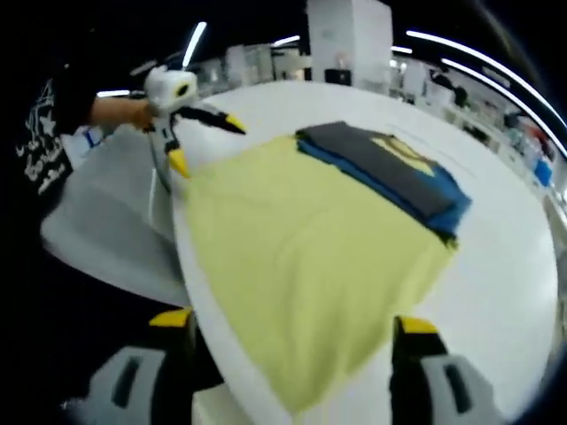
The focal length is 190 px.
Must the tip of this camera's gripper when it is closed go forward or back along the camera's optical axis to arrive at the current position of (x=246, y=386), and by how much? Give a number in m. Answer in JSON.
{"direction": "back", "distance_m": 0.025}

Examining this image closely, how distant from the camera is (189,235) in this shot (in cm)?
20.4

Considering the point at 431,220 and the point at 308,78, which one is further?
the point at 308,78

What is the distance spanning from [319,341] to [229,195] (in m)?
0.21

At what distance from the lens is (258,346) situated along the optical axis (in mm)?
125

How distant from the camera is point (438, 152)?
0.33 meters

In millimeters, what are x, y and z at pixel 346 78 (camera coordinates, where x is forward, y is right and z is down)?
(1870, 775, -2100)

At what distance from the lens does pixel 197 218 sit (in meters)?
0.22

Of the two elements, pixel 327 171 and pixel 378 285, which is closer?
pixel 378 285

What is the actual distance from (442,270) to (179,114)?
0.44m

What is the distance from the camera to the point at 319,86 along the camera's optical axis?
988 millimetres

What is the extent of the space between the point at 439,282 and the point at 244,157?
349 mm

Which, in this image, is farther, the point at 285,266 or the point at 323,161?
the point at 323,161

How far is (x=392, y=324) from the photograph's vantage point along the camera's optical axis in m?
0.12

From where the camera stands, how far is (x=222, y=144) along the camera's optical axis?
0.37 meters

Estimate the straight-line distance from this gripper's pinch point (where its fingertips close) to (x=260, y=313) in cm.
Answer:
4.3

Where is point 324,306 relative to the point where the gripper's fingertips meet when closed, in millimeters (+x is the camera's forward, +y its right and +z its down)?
(15, 17, 9)

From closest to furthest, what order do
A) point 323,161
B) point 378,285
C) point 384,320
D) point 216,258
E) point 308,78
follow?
point 384,320 → point 378,285 → point 216,258 → point 323,161 → point 308,78

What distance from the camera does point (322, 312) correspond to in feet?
0.46

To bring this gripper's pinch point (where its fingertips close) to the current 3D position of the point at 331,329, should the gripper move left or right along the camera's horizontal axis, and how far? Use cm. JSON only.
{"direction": "right", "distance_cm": 2.1}

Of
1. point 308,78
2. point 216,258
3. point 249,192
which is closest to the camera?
point 216,258

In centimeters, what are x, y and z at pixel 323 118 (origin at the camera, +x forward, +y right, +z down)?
(44.9, 9.2, -31.1)

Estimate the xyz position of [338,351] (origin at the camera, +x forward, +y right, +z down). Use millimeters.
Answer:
(118, 37, 93)

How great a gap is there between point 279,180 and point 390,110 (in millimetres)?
671

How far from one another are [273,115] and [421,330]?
596 millimetres

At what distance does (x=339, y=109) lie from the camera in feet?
1.72

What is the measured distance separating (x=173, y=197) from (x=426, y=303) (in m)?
0.37
